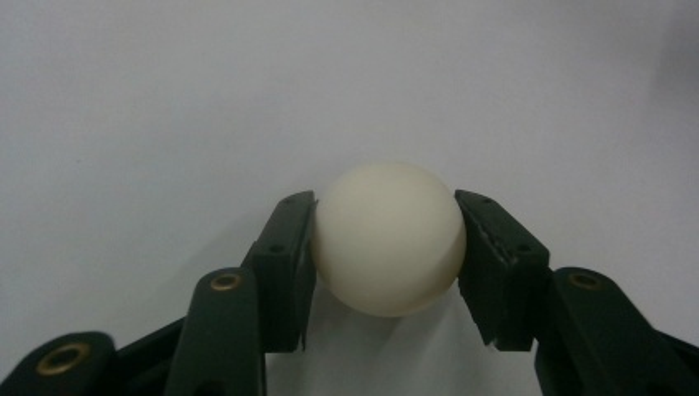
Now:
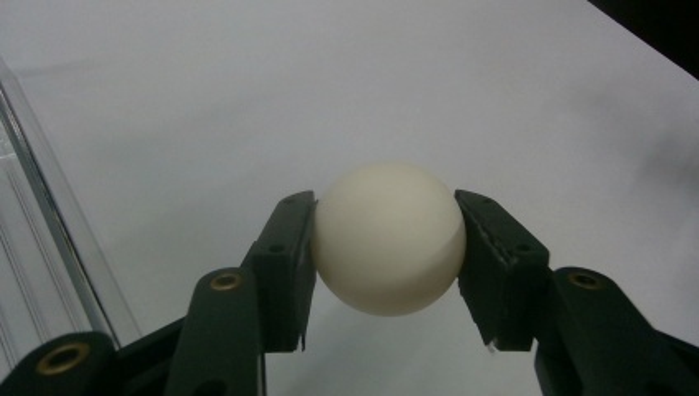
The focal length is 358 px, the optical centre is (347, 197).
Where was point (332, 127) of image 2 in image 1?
[73, 161]
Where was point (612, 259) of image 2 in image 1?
[639, 258]
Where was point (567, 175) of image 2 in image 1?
[532, 125]
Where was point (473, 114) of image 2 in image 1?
[357, 66]
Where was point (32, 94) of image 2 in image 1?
out of view
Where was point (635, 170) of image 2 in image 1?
[637, 87]
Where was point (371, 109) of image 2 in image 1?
[161, 106]
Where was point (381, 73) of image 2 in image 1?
[186, 38]
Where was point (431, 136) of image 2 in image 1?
[277, 123]
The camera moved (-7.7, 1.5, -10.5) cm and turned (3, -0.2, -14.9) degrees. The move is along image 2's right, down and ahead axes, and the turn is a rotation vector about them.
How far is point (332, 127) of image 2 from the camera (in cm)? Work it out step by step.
In image 1: (73, 161)
Lens distortion: small
With the camera's turn undone = (73, 161) rotated by (-3, 0.2, 14.9) degrees = (93, 112)
Parallax in x = 93 − 332 = -239 px
Pixels from centre = 93 − 347 = -254 px
Depth = (focal length × move right − pixels from centre × move ahead) / parallax = (358 × (-7.7) − (-254) × (-10.5)) / (-239) = (-2756.6 − 2667) / (-239) = -5423.6 / (-239) = 22.7 cm
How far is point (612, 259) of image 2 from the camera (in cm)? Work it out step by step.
In image 1: (639, 258)
Lens distortion: small
With the camera's turn undone = (639, 258) rotated by (-3, 0.2, 14.9) degrees = (617, 352)
Parallax in y = 352 − 259 = 93 px
Pixels from centre = 352 − 197 = 155 px
Depth = (focal length × move down − pixels from centre × move ahead) / parallax = (358 × 1.5 − 155 × (-10.5)) / 93 = (537 − (-1627.5)) / 93 = 2164.5 / 93 = 23.3 cm
